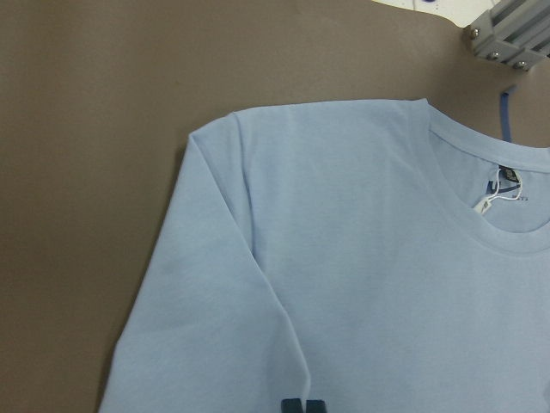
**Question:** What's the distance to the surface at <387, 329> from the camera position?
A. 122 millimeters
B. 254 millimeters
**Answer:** B. 254 millimeters

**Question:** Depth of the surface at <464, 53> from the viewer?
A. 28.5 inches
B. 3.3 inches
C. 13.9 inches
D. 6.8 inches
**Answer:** C. 13.9 inches

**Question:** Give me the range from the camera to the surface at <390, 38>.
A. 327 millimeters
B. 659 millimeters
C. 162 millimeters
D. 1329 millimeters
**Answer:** A. 327 millimeters

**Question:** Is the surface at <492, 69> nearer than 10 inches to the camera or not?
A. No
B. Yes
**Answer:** A. No

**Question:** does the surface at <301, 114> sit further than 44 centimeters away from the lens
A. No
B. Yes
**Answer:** A. No

